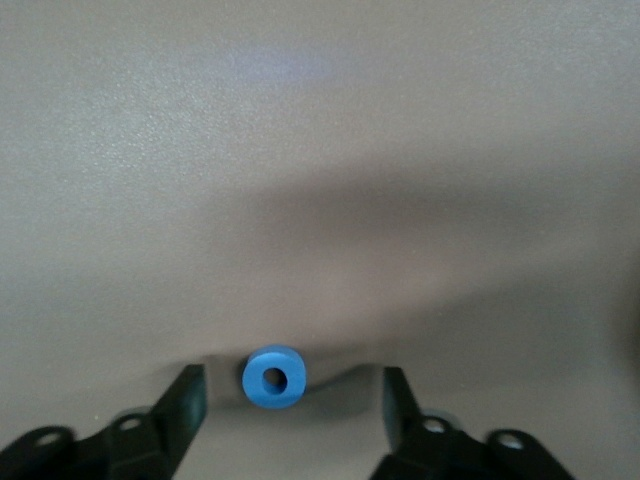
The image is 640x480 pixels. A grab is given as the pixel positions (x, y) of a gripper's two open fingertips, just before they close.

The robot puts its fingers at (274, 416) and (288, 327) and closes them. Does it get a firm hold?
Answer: Yes

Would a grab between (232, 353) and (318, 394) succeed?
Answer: Yes

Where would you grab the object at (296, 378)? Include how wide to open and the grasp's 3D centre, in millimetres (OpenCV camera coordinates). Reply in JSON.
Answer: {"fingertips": [[218, 370], [332, 373]], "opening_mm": 47, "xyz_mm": [-19, 53, 158]}

